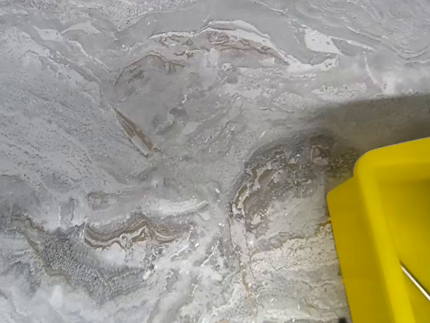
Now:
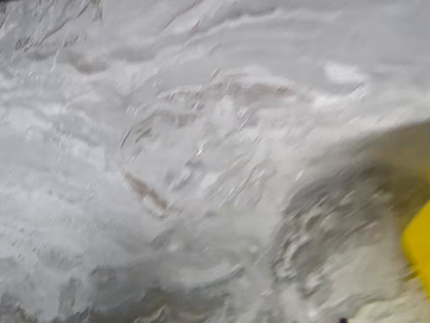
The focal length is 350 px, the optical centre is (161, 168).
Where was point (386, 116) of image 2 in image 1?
[343, 91]
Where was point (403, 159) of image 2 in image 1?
[345, 130]
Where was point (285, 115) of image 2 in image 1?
[261, 76]
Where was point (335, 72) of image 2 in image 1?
[312, 39]
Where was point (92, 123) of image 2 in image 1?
[88, 56]
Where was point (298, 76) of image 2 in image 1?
[280, 38]
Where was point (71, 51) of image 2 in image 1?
out of view
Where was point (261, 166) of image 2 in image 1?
[234, 121]
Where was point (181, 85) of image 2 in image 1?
[173, 28]
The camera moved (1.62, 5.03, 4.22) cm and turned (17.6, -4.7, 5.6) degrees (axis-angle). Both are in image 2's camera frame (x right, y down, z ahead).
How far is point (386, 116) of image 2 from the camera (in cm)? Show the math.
Match in image 1: (343, 91)
Lens distortion: small, but non-square pixels can throw off triangulation
Estimated depth: about 26.3 cm
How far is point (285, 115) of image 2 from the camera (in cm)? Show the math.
Match in image 1: (261, 76)
Lens distortion: small, but non-square pixels can throw off triangulation
Estimated depth: about 28.0 cm
